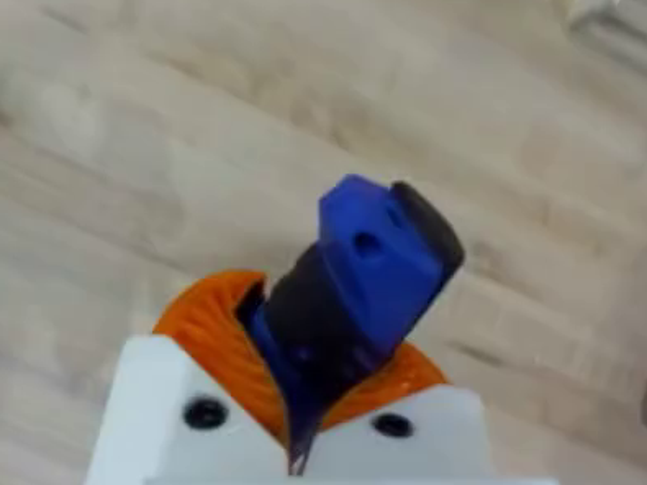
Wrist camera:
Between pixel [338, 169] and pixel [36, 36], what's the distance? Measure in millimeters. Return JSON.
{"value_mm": 246}
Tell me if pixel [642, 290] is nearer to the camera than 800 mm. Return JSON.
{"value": true}
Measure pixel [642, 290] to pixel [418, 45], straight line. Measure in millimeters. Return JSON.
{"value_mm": 282}
